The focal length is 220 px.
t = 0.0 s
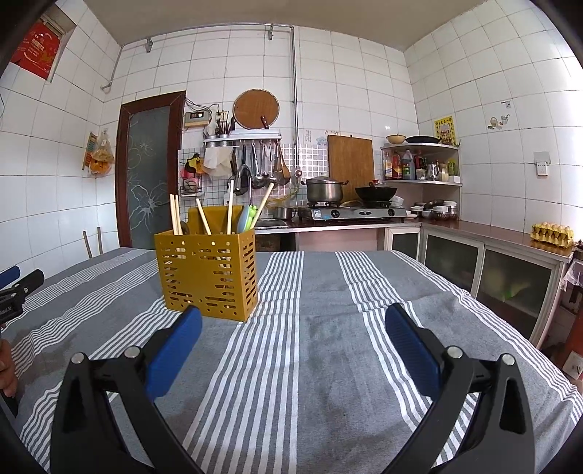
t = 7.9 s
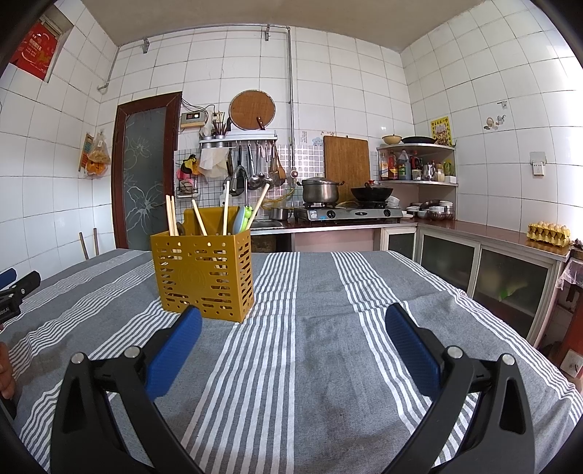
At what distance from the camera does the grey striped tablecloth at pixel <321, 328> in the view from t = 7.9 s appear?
0.28 m
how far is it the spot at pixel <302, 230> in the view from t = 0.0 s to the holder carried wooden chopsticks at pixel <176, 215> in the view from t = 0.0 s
0.88 m
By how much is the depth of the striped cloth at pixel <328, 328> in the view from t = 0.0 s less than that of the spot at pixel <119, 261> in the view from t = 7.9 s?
0.28 m
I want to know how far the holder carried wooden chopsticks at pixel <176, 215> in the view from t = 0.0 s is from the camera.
0.37 m
